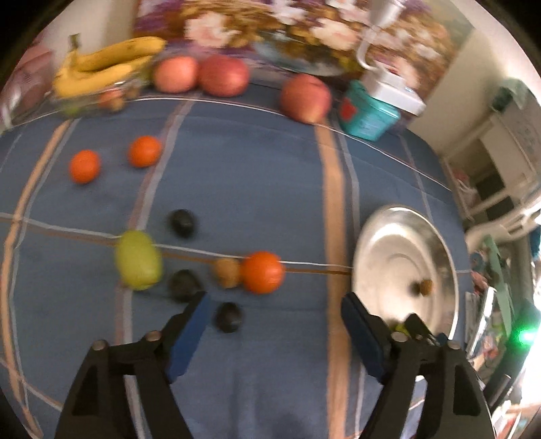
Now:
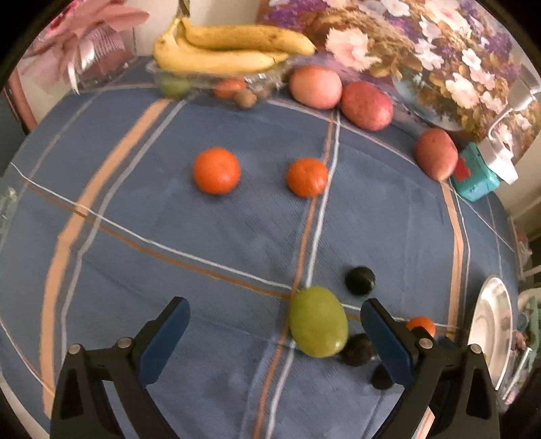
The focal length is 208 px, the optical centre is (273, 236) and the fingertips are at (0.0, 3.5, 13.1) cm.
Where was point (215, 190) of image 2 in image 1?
[82, 180]
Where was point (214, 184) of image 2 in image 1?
[80, 176]
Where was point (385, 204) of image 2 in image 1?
[220, 155]
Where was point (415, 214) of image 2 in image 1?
[257, 155]
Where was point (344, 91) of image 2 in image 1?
[200, 70]
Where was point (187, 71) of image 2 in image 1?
[74, 95]
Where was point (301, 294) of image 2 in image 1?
[122, 238]
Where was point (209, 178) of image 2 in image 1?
[76, 173]
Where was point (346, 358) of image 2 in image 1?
[173, 293]
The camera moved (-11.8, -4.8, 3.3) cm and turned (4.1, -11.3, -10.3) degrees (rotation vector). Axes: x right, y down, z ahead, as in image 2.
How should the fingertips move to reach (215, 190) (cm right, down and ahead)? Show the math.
Match in image 1: (82, 180)
Lens distortion: too large to triangulate
Depth by eye ≈ 15.8 cm
Right of the camera ≈ -4.6 cm
Down from the camera ≈ -3.7 cm
From the fingertips = (right, down, depth) − fingertips = (-4.6, -3.7, 15.8) − (0.0, 3.5, 13.1) = (-4.6, -7.2, 2.7) cm
If I closed now, would that point be between the fingertips? no
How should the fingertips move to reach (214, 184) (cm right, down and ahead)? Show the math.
Match in image 1: (80, 176)
Lens distortion: too large to triangulate
Depth by eye ≈ 15.4 cm
Right of the camera ≈ -4.6 cm
Down from the camera ≈ -4.1 cm
From the fingertips = (right, down, depth) − fingertips = (-4.6, -4.1, 15.4) − (0.0, 3.5, 13.1) = (-4.6, -7.6, 2.3) cm
If I closed now, would that point be between the fingertips? no
